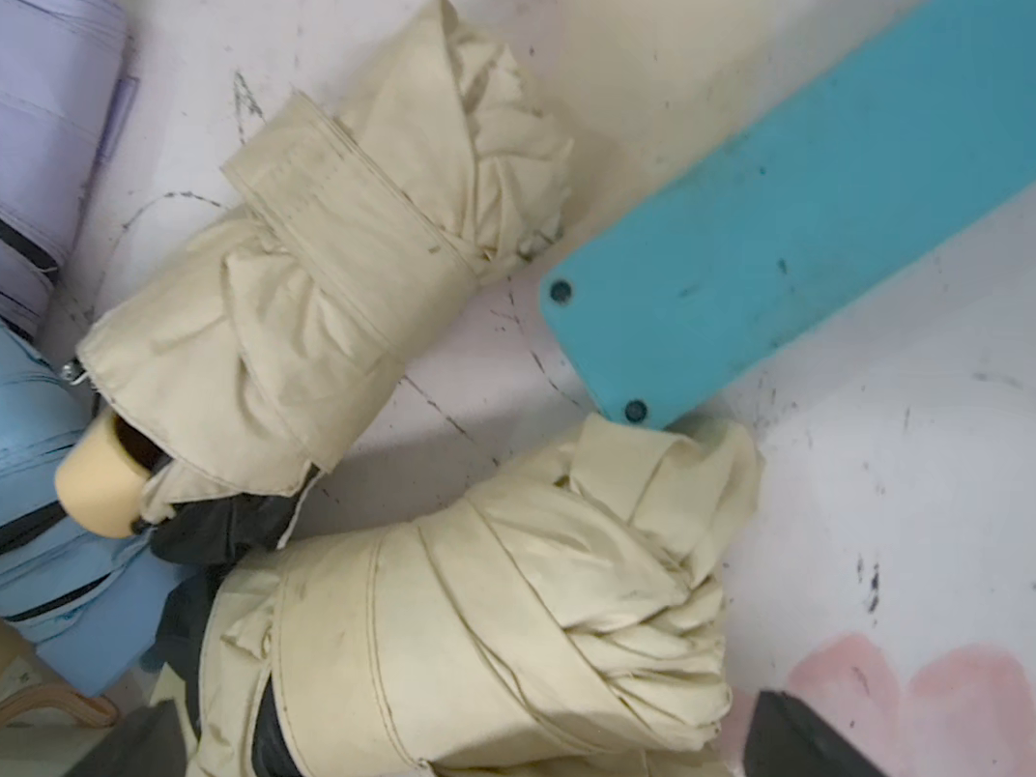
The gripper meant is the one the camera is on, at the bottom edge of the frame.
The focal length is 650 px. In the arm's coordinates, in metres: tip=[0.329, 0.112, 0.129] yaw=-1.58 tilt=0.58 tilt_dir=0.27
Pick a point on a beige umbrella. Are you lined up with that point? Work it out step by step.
Beige umbrella: pixel (502, 595)
Going straight down, the gripper lands at: (505, 623)
Offset right in the image ≈ -0.001 m
Offset up in the image ≈ 0.005 m
Image right, in the arm's axes = (cos(yaw), sin(yaw)) = (cos(-1.58), sin(-1.58)) = (-0.009, -1.000)
Image up, in the arm's axes = (-sin(yaw), cos(yaw)) = (1.000, -0.009)
Move = offset right × image right + offset up × image up = -0.001 × (-0.009, -1.000) + 0.005 × (1.000, -0.009) = (0.005, 0.001) m
Target = tip + move = (0.329, 0.112) + (0.005, 0.001) = (0.334, 0.113) m
Distance to move = √(0.005² + 0.001²) = 0.005 m
Lined up (within 0.02 m)? 0.005 < 0.02, so yes
